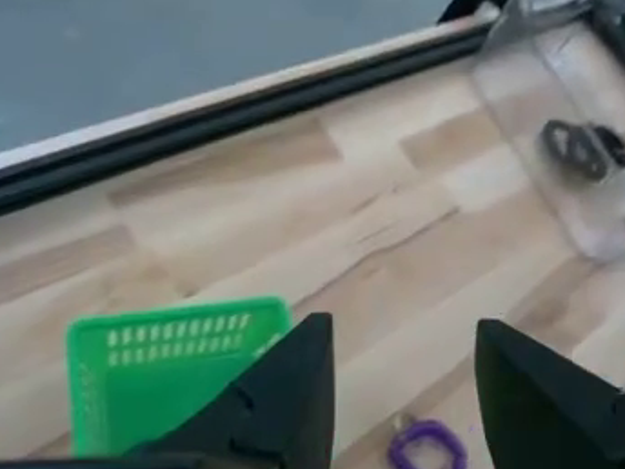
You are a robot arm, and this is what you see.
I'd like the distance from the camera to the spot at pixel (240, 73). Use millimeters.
1582 mm

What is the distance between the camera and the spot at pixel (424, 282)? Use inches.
17.4 in

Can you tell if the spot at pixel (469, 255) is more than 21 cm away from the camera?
yes

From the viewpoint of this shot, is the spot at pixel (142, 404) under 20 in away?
yes

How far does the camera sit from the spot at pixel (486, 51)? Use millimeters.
569 mm

